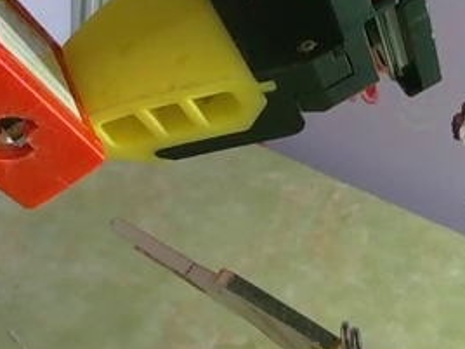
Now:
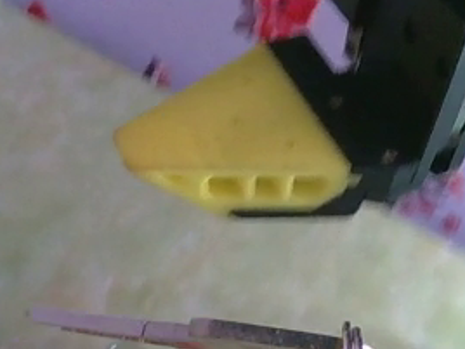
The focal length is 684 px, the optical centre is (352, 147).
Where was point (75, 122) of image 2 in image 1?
[177, 187]
